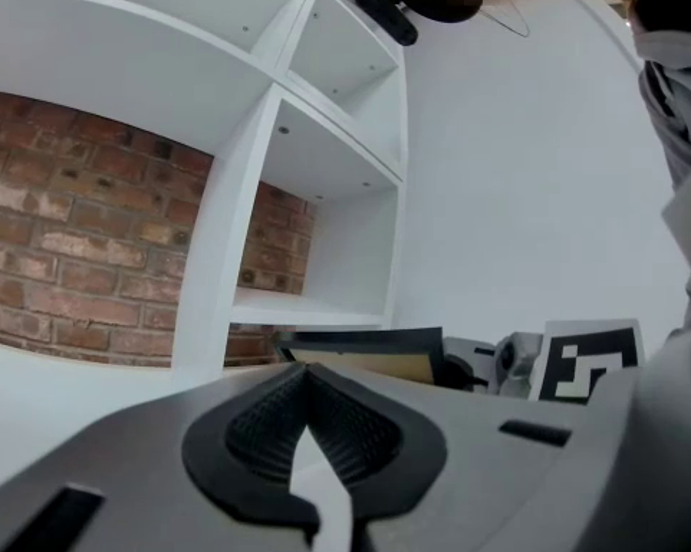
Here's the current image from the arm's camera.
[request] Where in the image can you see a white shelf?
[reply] [236, 227]
